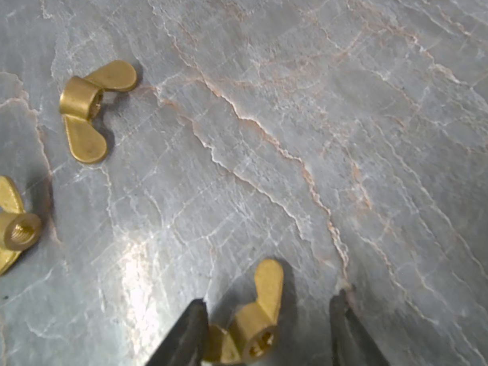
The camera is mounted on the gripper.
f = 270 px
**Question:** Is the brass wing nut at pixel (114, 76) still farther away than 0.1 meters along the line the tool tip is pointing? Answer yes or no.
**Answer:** No

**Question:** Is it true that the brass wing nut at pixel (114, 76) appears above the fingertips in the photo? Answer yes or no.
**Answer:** Yes

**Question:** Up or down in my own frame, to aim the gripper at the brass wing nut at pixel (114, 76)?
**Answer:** Up

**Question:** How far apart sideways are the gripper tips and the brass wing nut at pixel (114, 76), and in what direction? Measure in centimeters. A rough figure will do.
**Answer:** Left: 7 centimeters

